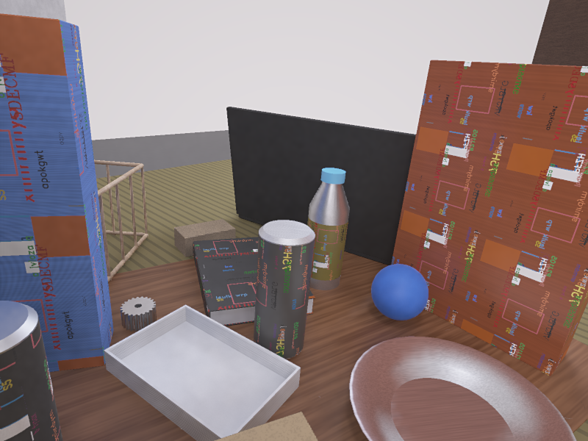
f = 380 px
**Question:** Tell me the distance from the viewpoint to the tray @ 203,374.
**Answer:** 357 mm.

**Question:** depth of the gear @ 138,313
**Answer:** 406 mm or so.

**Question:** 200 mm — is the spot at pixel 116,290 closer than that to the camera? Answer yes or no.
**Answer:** No.

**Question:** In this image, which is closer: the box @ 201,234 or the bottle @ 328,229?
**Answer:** Looks like the bottle.

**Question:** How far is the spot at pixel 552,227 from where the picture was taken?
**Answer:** I'd say 367 mm.

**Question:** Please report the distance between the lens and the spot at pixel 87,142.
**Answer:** Roughly 320 mm.

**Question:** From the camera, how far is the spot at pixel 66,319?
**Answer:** Around 334 mm.

